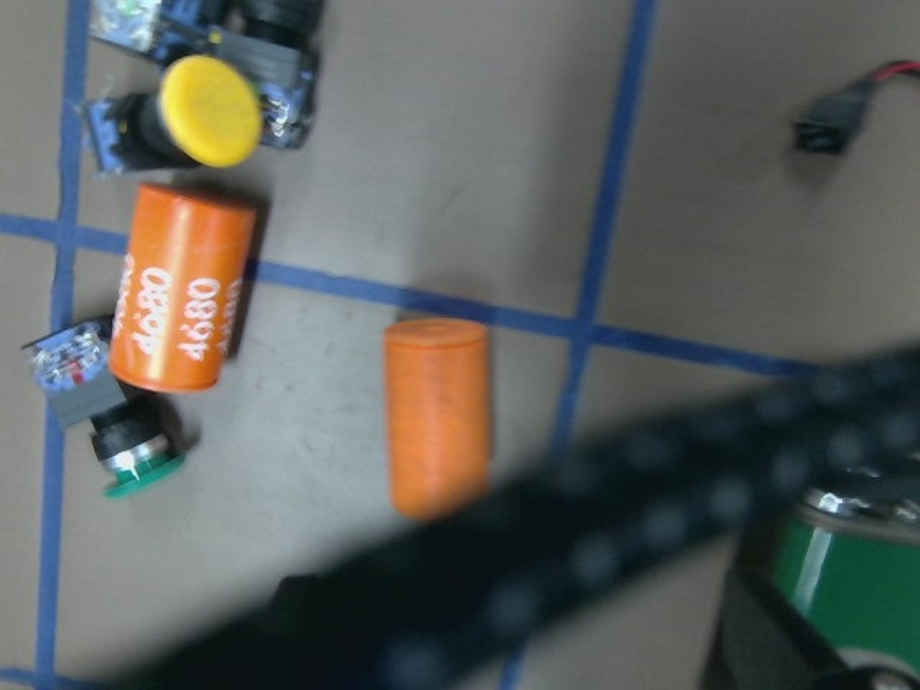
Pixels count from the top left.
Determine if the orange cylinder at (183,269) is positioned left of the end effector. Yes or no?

Yes.

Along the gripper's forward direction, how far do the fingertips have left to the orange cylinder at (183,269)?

Still 11.5 cm.

